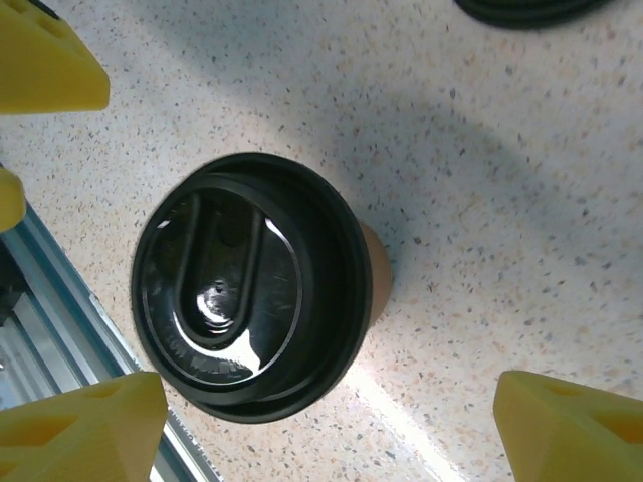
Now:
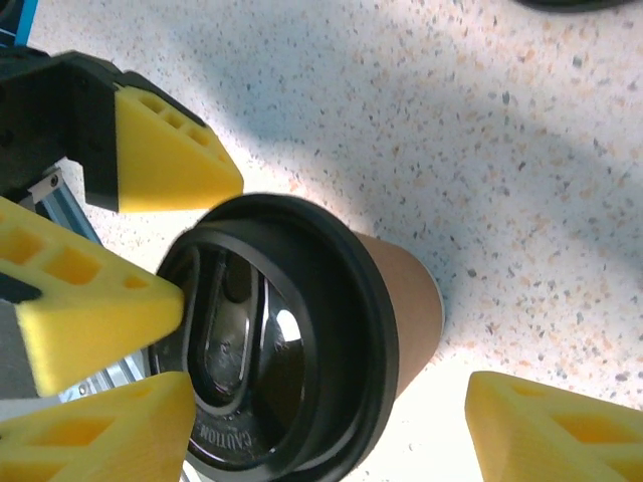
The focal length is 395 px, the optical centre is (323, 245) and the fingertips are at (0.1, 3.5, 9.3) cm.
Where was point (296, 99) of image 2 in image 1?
[263, 76]
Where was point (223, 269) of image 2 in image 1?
[219, 218]
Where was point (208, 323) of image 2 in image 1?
[202, 267]
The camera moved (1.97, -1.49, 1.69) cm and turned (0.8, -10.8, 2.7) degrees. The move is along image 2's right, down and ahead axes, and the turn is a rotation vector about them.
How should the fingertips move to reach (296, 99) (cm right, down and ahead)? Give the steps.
Same point in image 1: (263, 76)
Lens distortion: small
Without the rotation = (263, 76) rotated by (-0.8, 10.8, -2.7) degrees = (330, 86)
Shift in x = 330 − 296 = 34 px
Pixels from centre = 330 − 323 = 7 px
Depth = (focal length × move right − pixels from centre × move ahead) ÷ shift = (395 × 1.97 − 7 × 1.69) ÷ 34 = (778.15 − 11.83) ÷ 34 = 766.32 ÷ 34 = 22.5 cm
Right of the camera = (x − centre x) × depth ÷ focal length = (296 − 323) × 22.5 ÷ 395 = -1.5 cm
Down from the camera = (y − centre y) × depth ÷ focal length = (99 − 245) × 22.5 ÷ 395 = -8.3 cm
Offset = (right, down, depth) − fingertips = (-1.5, -8.3, 22.5) − (0.1, 3.5, 9.3) = (-1.6, -11.8, 13.2) cm
Between the fingers? no
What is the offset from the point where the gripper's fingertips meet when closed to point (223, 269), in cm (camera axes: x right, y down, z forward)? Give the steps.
Same point in image 1: (219, 218)
Lens distortion: small
Without the rotation = (219, 218) rotated by (-0.8, 10.8, -2.7) degrees = (295, 227)
Shift in x = 295 − 223 = 72 px
Pixels from centre = 295 − 323 = -28 px
Depth = (focal length × move right − pixels from centre × move ahead) ÷ shift = (395 × 1.97 − (-28) × 1.69) ÷ 72 = (778.15 − (-47.32)) ÷ 72 = 825.47 ÷ 72 = 11.5 cm
Right of the camera = (x − centre x) × depth ÷ focal length = (223 − 323) × 11.5 ÷ 395 = -2.9 cm
Down from the camera = (y − centre y) × depth ÷ focal length = (269 − 245) × 11.5 ÷ 395 = 0.7 cm
Offset = (right, down, depth) − fingertips = (-2.9, 0.7, 11.5) − (0.1, 3.5, 9.3) = (-3.0, -2.8, 2.2) cm
Between the fingers? no
